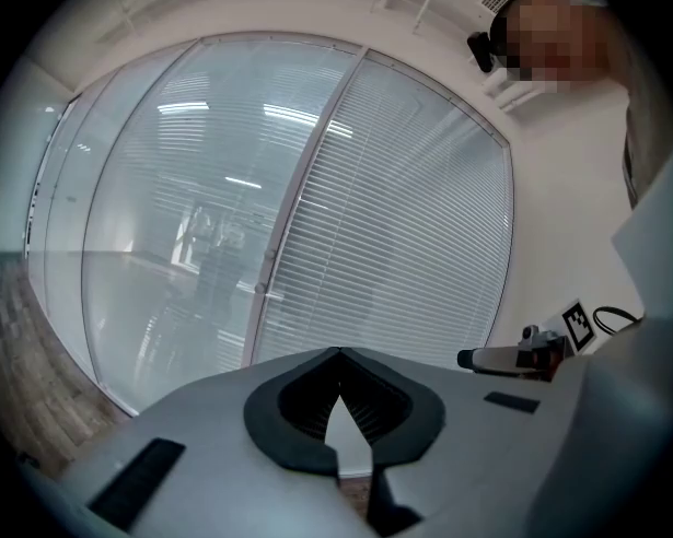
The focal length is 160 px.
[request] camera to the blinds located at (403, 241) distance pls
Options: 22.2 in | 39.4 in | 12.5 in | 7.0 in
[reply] 22.2 in
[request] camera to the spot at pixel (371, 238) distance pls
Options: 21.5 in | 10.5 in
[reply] 21.5 in
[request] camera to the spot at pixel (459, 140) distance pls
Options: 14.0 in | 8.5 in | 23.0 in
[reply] 23.0 in
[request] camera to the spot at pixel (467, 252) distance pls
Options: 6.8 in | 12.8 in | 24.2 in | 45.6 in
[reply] 24.2 in
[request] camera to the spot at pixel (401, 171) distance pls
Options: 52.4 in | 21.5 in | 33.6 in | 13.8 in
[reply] 21.5 in
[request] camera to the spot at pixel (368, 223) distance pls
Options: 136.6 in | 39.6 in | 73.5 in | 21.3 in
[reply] 21.3 in
